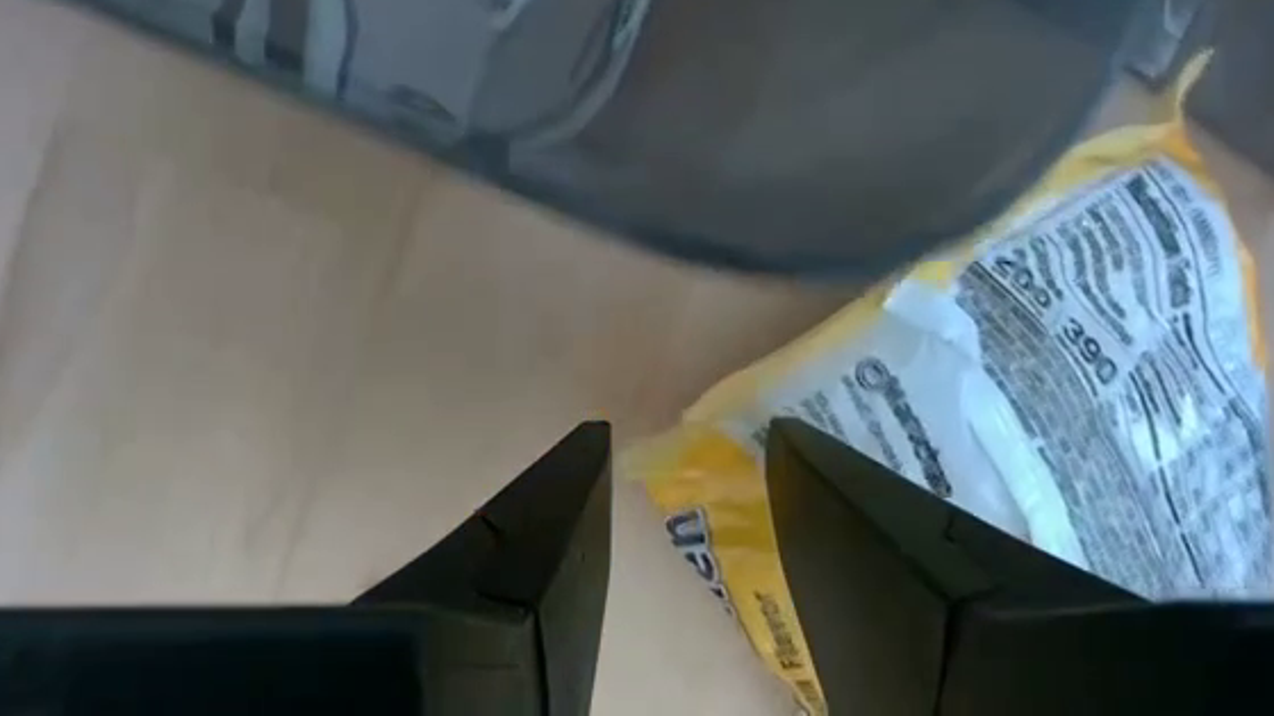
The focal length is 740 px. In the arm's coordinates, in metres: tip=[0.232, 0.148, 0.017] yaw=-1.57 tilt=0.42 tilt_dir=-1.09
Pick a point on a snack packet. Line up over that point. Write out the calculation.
Snack packet: at (1036, 373)
Spot straight below the gripper: (681, 441)
Gap right in the image ≈ 0.057 m
Gap up in the image ≈ 0.008 m
Image right, in the arm's axes = (cos(yaw), sin(yaw)) = (cos(-1.57), sin(-1.57)) = (0.001, -1.000)
Image up, in the arm's axes = (-sin(yaw), cos(yaw)) = (1.000, 0.001)
Move = gap right × image right + gap up × image up = 0.057 × (0.001, -1.000) + 0.008 × (1.000, 0.001) = (0.008, -0.057) m
Goal = tip + move = (0.232, 0.148) + (0.008, -0.057) = (0.240, 0.091) m
Distance to move = √(0.008² + (-0.057)²) = 0.058 m
Already lined up (within 0.02 m)? 0.058 ≥ 0.02, so no
